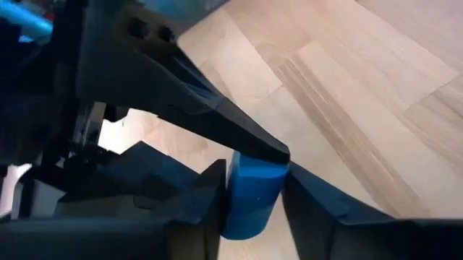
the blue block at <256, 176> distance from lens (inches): 3.3
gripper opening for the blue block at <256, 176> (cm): 1.9
